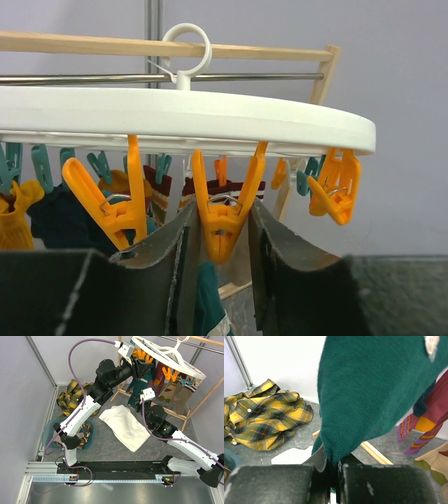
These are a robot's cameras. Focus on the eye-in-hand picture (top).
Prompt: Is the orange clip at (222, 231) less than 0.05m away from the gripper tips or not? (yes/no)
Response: yes

